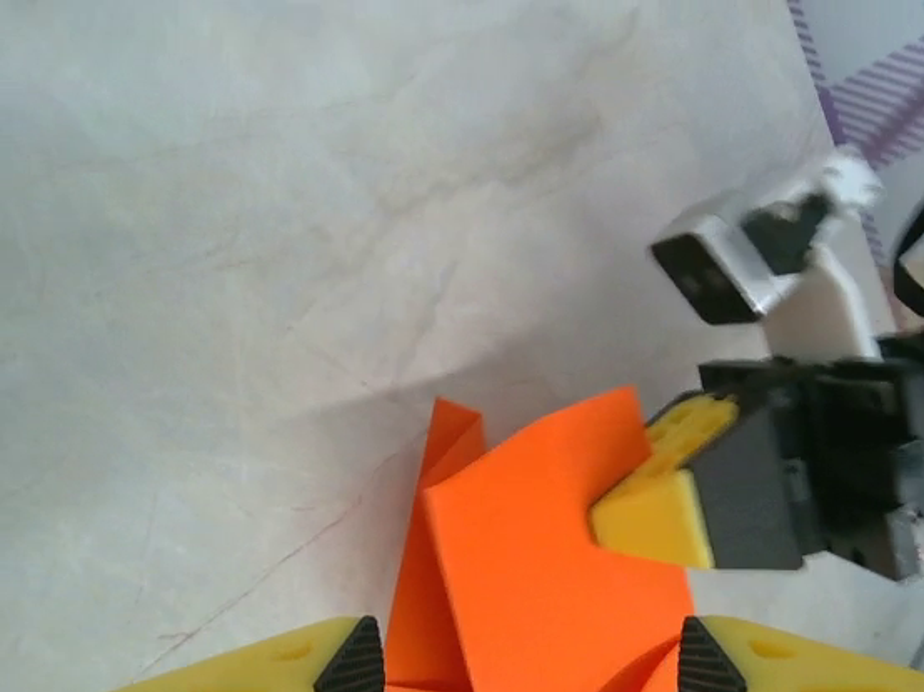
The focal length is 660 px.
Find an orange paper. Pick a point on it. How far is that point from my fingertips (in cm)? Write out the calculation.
Where the fingertips would meet: at (529, 650), depth ~ 9.3 cm
Orange paper: at (531, 642), depth ~ 20.4 cm
Ahead = object depth - fingertip depth = 20.4 - 9.3 = 11.1 cm
Right of the fingertips ~ 0.1 cm
Down from the fingertips ~ 4.0 cm
Total distance = sqrt(ahead**2 + right**2 + down**2) = sqrt(11.1**2 + 0.1**2 + 4.0**2) = 11.8 cm
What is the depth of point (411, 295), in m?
0.239
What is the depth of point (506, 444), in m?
0.202
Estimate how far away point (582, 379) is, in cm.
28.9
